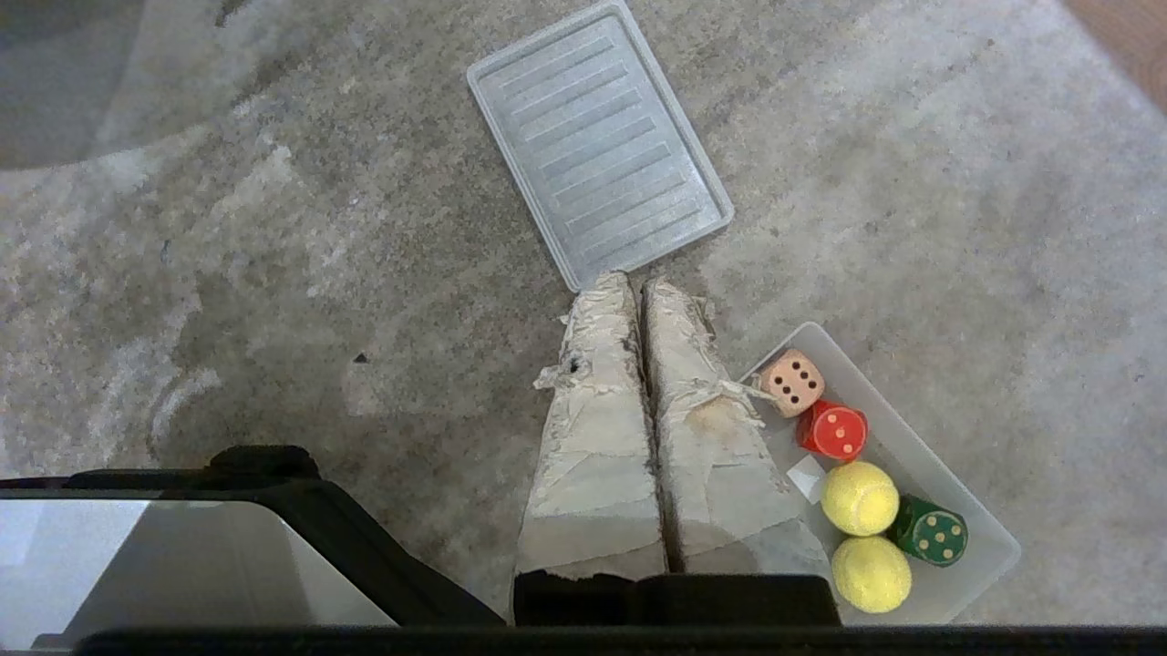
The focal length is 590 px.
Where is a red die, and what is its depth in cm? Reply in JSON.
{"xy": [832, 426], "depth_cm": 51.6}
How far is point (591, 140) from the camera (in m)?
0.600
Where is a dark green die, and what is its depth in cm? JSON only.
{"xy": [930, 529], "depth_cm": 50.5}
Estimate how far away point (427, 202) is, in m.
0.607
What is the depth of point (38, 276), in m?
0.625
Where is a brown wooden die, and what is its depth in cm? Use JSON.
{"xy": [791, 379], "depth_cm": 52.1}
